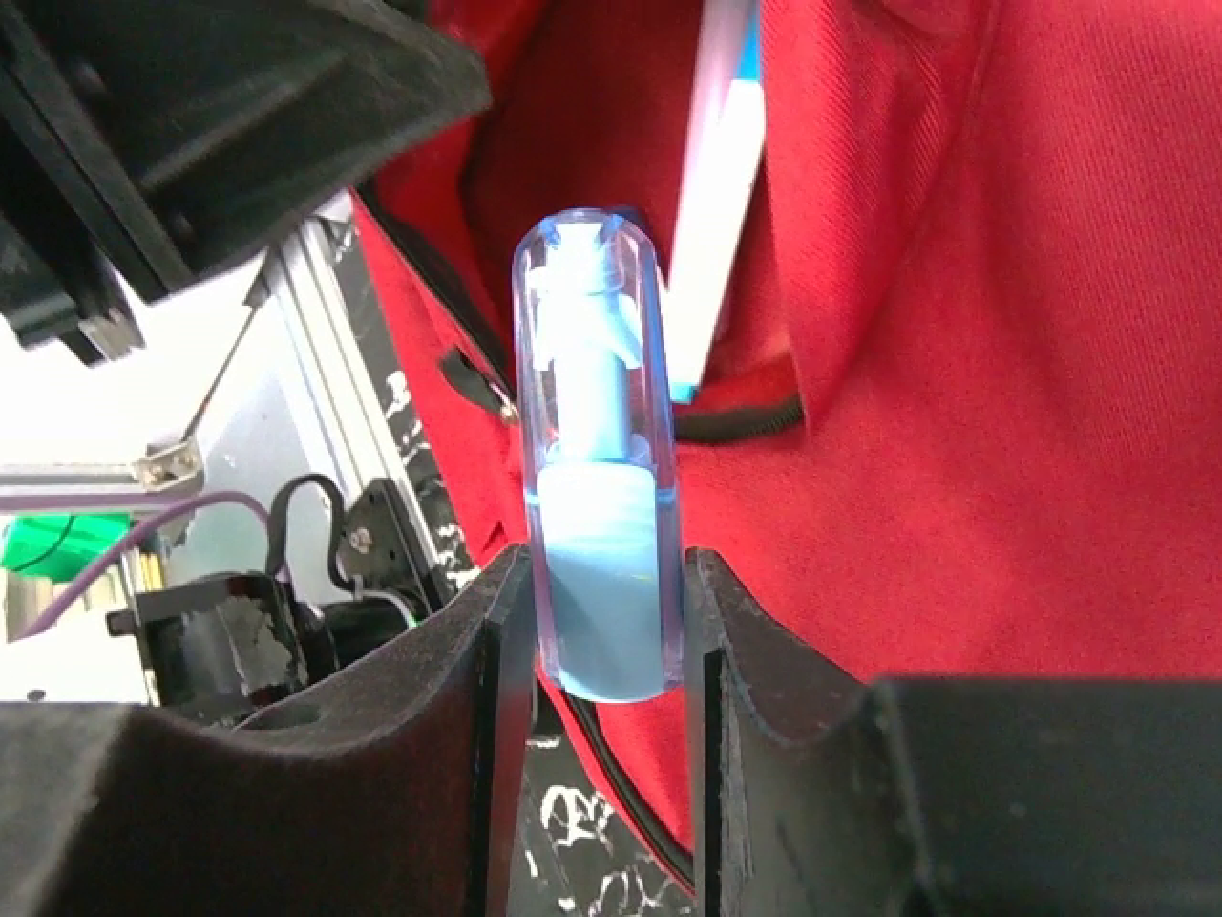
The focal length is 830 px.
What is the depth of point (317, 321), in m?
0.559
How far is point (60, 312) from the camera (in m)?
0.133
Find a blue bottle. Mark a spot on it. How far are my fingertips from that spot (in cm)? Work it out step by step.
Where the fingertips would meet: at (610, 565), depth ≈ 14.9 cm
Blue bottle: at (598, 480), depth ≈ 12.7 cm
Forward = object depth − fingertip depth = 12.7 − 14.9 = -2.2 cm
Right of the fingertips ≈ -0.1 cm
Down from the fingertips ≈ -1.6 cm
Total distance = √(forward² + right² + down²) = √((-2.2)² + (-0.1)² + (-1.6)²) = 2.7 cm
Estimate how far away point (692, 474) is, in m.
0.264
